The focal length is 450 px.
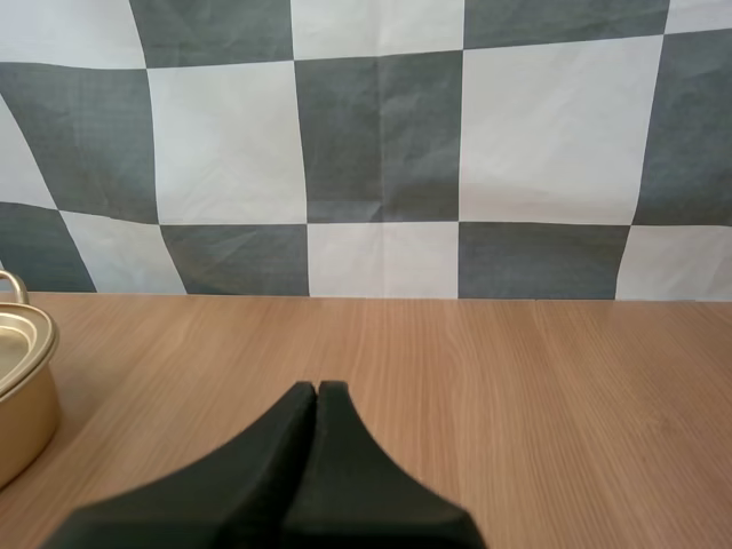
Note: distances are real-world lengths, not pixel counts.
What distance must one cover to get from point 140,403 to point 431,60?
1.245 feet

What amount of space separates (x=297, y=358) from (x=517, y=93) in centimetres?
30.3

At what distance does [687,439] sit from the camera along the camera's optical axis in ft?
0.943

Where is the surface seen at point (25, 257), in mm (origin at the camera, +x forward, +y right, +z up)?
(590, -461, 29)

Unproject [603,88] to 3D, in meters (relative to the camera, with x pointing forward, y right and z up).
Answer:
(0.374, 0.200, 0.163)

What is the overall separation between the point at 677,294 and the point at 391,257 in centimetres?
28.5

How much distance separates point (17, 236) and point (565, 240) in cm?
66.7

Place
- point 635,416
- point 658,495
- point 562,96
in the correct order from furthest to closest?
point 562,96 > point 635,416 > point 658,495

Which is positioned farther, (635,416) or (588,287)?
(588,287)

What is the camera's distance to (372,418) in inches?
12.50

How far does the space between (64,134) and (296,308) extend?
31.1 cm

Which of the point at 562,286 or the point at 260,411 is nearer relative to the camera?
the point at 260,411

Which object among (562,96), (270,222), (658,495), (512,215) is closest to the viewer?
(658,495)

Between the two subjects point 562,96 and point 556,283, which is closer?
point 562,96

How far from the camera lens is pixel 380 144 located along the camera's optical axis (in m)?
0.431

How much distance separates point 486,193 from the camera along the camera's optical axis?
427 mm

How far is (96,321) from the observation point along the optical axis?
0.452 metres

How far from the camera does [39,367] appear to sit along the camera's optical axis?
274mm

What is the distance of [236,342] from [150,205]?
0.626ft

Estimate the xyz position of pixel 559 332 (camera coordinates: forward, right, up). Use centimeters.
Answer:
(40.0, 17.3, -4.8)

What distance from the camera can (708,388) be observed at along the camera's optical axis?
32.8 centimetres

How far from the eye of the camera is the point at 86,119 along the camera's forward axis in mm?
458

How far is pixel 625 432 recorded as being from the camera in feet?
0.969
